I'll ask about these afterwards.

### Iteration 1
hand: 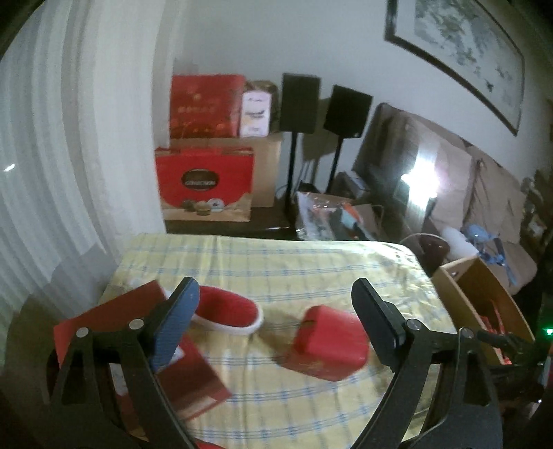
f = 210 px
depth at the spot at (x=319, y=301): 29.7 centimeters

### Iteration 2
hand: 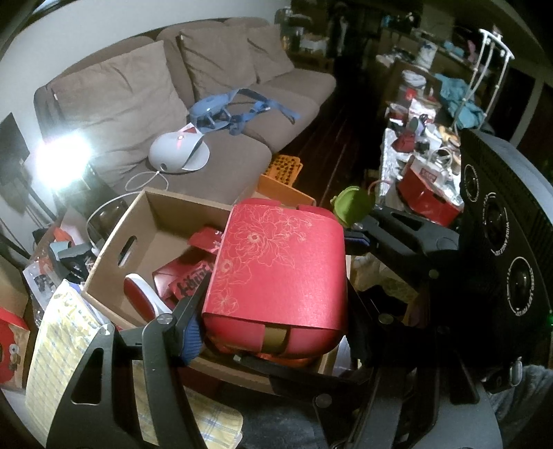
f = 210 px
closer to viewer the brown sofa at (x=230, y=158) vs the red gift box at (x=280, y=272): the red gift box
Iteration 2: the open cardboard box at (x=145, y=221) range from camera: 37.3 centimeters

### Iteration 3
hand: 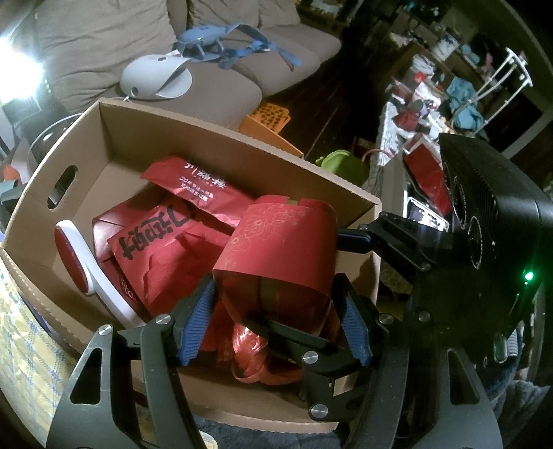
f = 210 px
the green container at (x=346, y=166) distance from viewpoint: 86.2 centimeters
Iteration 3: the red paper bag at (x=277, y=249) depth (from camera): 10.5 centimeters
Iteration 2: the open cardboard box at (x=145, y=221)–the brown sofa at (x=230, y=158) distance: 45.2 centimeters
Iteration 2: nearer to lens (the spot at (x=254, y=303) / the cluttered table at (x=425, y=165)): the spot at (x=254, y=303)
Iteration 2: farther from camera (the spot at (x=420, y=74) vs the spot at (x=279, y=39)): the spot at (x=279, y=39)
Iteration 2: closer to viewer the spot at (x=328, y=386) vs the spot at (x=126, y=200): the spot at (x=328, y=386)
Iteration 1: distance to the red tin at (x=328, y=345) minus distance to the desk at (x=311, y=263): -19.3 centimeters
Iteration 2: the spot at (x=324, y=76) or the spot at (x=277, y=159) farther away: the spot at (x=324, y=76)
